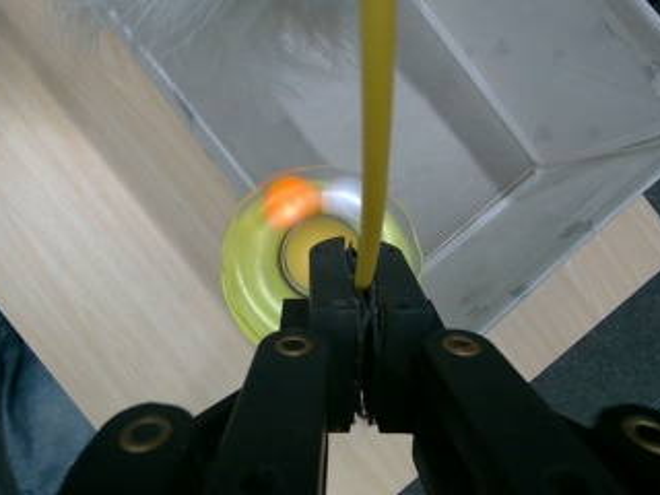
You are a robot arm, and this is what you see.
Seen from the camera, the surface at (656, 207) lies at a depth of 116.8 cm.
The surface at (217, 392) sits 44.4 cm from the camera.
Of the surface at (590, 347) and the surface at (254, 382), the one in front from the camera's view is the surface at (254, 382).
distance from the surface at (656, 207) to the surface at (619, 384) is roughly 46.0 cm
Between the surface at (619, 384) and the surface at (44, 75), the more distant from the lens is the surface at (619, 384).
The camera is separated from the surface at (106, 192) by 43.8 cm.
